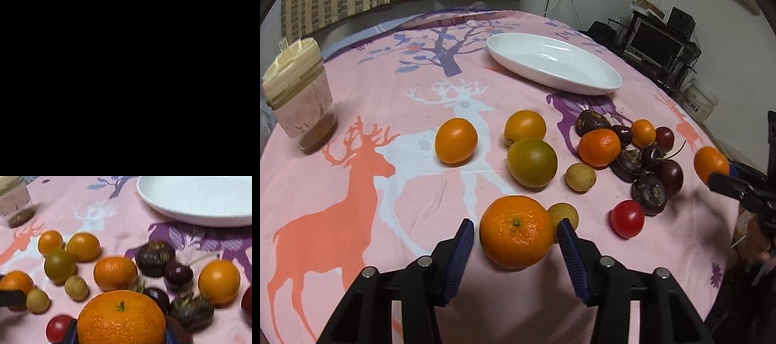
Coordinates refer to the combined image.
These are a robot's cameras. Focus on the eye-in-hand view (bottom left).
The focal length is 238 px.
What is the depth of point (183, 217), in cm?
26.6
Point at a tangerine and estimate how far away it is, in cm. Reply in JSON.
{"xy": [121, 331], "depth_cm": 10.1}
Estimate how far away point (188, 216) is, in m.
0.26
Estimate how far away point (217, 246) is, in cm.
25.6
